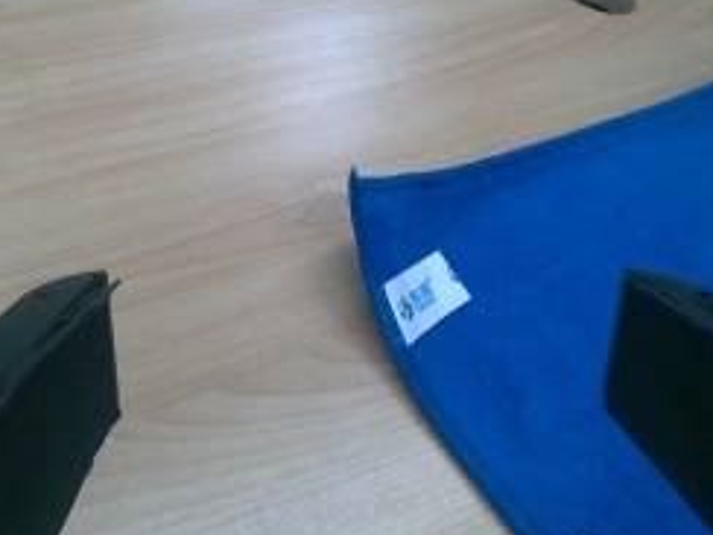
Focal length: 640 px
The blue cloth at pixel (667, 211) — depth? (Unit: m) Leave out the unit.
0.269
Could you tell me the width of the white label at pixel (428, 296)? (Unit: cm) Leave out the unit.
2.1
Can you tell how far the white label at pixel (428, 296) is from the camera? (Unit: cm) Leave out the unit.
21.5
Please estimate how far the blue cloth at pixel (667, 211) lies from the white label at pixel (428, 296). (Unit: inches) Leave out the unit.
5.1
